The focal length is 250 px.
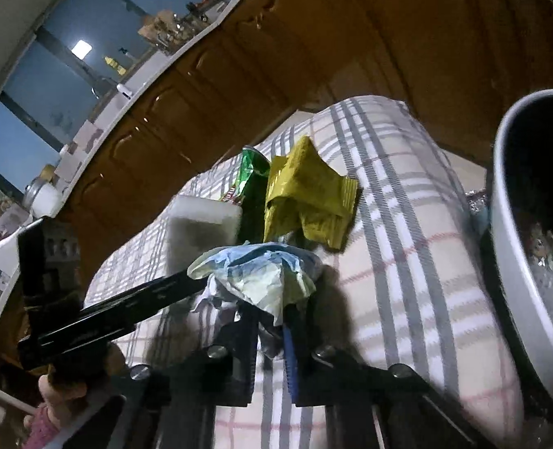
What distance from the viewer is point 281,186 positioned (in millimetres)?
135

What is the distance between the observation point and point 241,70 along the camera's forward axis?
1144 mm

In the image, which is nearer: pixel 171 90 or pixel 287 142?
pixel 287 142

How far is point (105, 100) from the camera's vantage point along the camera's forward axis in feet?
4.082

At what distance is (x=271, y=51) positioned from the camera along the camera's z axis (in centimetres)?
92.4

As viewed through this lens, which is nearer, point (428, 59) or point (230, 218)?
point (230, 218)

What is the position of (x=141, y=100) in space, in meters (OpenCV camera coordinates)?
(-0.663, -0.632, 1.019)

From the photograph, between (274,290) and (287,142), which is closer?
(274,290)

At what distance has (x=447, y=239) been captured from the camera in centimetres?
9.6

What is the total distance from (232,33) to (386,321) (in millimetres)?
1347

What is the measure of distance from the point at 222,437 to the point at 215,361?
9.3 cm

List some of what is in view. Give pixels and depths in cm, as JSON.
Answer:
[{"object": "plaid cloth", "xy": [396, 244], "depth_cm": 11.4}]

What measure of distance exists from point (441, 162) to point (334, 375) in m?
0.157

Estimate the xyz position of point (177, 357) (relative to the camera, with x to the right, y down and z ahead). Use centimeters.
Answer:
(-8.2, 11.1, 17.8)

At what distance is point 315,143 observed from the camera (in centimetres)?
20.9

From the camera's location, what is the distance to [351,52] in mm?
597

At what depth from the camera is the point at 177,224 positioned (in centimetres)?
15.1

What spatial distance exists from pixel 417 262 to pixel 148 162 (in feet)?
4.452
